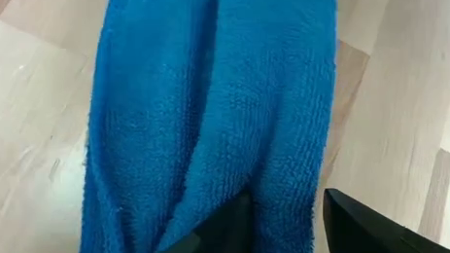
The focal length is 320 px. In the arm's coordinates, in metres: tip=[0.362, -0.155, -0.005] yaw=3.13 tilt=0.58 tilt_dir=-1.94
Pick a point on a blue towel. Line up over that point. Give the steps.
Blue towel: at (210, 115)
Spot straight below the gripper: (284, 204)
Gap right in the picture ≈ -0.026 m
Gap up in the picture ≈ 0.029 m
Picture right, in the arm's axes = (cos(yaw), sin(yaw)) = (cos(3.13), sin(3.13)) = (-1.000, 0.012)
Picture up, in the arm's axes = (-sin(yaw), cos(yaw)) = (-0.012, -1.000)
Move = gap right × picture right + gap up × picture up = -0.026 × (-1.000, 0.012) + 0.029 × (-0.012, -1.000) = (0.026, -0.029) m
Goal = tip + move = (0.362, -0.155) + (0.026, -0.029) = (0.388, -0.184) m
Distance to move = √(0.026² + (-0.029)²) = 0.039 m
Already lined up (within 0.02 m)? 0.039 ≥ 0.02, so no
